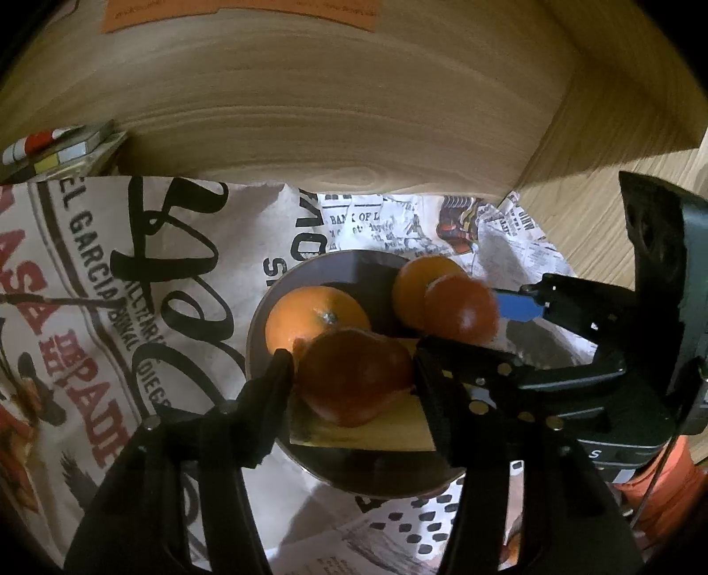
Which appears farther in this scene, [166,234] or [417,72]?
[417,72]

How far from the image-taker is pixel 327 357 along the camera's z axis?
99 millimetres

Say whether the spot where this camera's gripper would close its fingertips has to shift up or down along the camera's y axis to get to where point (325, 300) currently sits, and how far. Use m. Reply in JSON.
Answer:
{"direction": "up", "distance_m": 0.026}

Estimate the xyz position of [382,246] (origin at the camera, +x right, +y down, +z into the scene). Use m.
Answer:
(0.031, -0.042, 0.291)

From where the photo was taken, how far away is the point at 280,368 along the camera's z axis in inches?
3.91

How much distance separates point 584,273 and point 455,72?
1.038 ft

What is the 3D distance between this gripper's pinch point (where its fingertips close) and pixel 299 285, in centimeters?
8.9

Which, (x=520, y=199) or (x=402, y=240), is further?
(x=520, y=199)

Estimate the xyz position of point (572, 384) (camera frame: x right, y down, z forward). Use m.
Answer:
(0.090, 0.041, 0.079)

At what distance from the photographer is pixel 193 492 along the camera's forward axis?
0.337ft

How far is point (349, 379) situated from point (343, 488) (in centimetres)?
7.7

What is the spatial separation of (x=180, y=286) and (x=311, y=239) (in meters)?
0.124

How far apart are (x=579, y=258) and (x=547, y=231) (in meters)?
0.068

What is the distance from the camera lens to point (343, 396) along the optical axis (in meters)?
0.094

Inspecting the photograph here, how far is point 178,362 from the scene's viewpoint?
151 mm

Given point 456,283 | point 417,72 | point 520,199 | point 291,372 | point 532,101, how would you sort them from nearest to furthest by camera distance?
point 291,372 → point 456,283 → point 417,72 → point 532,101 → point 520,199

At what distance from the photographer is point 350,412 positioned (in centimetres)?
9.5

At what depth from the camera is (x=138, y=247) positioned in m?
0.107

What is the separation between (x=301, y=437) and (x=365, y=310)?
4.56 inches

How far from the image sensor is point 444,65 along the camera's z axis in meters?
0.184

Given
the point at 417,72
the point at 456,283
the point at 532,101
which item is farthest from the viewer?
the point at 532,101

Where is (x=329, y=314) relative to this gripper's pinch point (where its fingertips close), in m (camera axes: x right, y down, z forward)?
(-0.013, -0.019, 0.018)

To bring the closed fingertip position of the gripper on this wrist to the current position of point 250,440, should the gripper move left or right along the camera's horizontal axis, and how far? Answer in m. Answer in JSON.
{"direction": "left", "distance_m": 0.029}

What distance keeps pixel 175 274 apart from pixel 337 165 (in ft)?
0.575

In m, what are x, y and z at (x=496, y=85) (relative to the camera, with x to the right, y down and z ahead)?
(0.160, -0.225, 0.212)

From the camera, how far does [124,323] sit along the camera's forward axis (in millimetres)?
120
